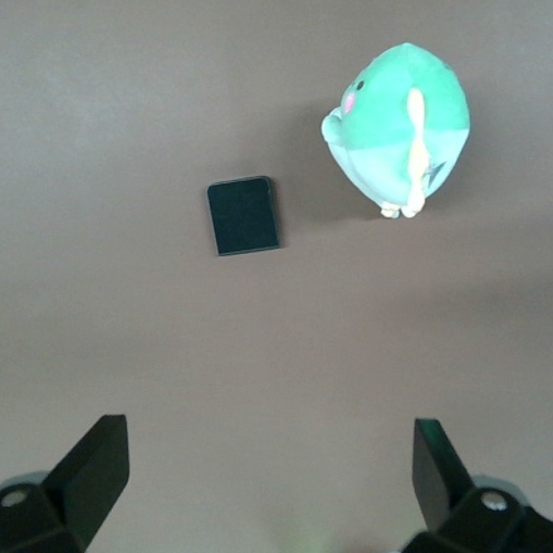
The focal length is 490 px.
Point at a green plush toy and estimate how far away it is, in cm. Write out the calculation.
Pixel: (397, 131)
Edges: (355, 81), (448, 173)
Apparent span = √((448 - 355)² + (173 - 81)²) = 131 px
Actual span ≈ 10.4 cm
Distance from the camera = focal length × actual span / apparent span = 490 × 10.4 / 131 = 38.9 cm
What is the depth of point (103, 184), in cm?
56.2
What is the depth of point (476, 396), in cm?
60.8
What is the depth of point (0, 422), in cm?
63.6
